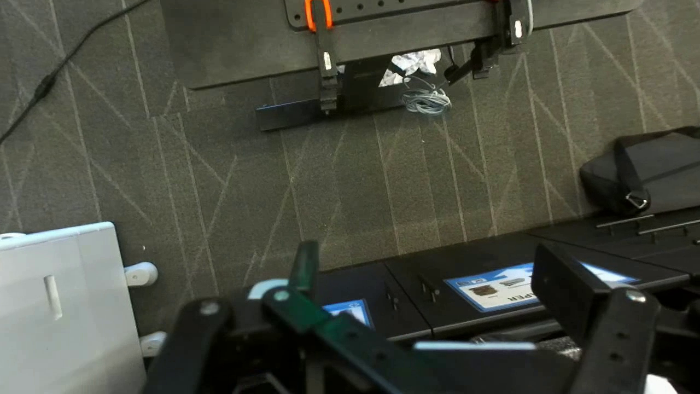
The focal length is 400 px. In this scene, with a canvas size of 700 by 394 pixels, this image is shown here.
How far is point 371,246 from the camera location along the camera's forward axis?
4.423 ft

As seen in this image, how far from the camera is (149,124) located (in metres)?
1.300

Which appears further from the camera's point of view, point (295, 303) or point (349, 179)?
point (349, 179)

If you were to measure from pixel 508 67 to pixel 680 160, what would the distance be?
0.600 metres

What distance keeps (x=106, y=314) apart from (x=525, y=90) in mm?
1476

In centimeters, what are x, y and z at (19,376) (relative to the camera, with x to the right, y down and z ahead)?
(-68.0, 36.2, 82.2)

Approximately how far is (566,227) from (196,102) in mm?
1230

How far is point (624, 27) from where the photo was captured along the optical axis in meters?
1.386

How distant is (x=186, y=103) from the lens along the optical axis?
1304 millimetres

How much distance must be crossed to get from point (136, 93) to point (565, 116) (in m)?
1.427

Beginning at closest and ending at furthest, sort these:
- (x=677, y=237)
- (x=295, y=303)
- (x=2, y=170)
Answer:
(x=295, y=303), (x=677, y=237), (x=2, y=170)

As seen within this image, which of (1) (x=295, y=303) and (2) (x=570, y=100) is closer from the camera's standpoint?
(1) (x=295, y=303)

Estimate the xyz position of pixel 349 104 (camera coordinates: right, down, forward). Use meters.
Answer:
(-0.006, -0.288, 1.215)

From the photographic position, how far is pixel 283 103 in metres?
1.313

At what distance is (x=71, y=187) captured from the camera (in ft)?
4.231

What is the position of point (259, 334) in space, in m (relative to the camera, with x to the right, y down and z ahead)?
(-0.023, 0.034, 0.102)

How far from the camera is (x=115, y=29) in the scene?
1285 mm

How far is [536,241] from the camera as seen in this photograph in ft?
3.695

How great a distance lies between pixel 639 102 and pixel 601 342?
5.417 ft

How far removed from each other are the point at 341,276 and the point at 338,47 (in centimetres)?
77.1

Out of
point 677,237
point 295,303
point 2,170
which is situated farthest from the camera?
point 2,170

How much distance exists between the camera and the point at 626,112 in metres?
1.387
